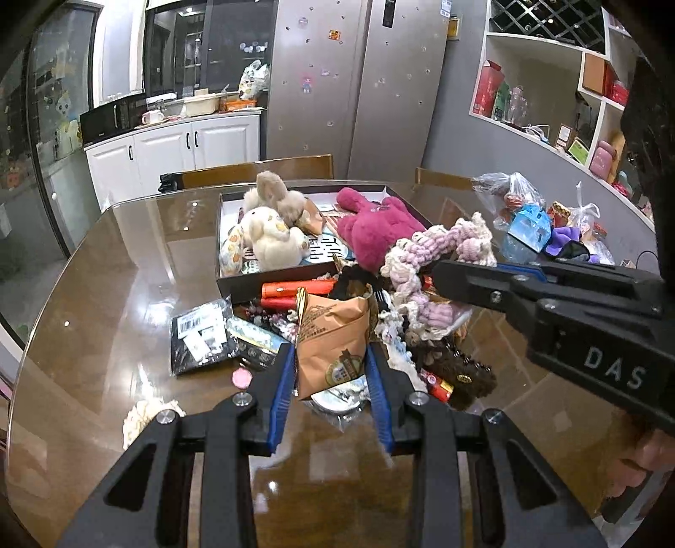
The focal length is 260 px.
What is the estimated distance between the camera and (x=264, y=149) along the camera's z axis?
1511 mm

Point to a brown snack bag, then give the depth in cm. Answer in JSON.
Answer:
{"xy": [333, 337], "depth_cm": 10.9}

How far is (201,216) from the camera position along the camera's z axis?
41.3 centimetres

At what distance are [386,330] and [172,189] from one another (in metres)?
0.595

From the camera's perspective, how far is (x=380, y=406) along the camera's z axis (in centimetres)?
8.5

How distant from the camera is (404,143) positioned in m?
1.282

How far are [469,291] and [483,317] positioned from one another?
252 millimetres

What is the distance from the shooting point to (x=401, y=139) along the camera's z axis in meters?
1.261

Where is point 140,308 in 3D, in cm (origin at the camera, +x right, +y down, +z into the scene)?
(-23.4, 3.2, 25.4)

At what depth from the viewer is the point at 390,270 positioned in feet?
0.408

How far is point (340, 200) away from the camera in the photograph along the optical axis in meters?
0.433

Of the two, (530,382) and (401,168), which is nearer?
(530,382)

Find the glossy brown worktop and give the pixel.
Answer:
[105,303]

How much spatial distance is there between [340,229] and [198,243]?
216mm

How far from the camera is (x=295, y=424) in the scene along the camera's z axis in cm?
19.2

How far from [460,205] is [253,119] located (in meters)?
1.392

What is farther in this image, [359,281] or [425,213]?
[425,213]

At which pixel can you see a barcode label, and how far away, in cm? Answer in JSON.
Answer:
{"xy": [196, 340], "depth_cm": 22.1}

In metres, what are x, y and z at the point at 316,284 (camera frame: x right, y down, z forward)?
(-0.015, 0.002, 0.262)

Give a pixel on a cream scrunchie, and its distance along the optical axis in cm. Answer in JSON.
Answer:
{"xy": [139, 417], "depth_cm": 15.1}

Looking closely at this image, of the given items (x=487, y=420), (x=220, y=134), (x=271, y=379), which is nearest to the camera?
(x=487, y=420)
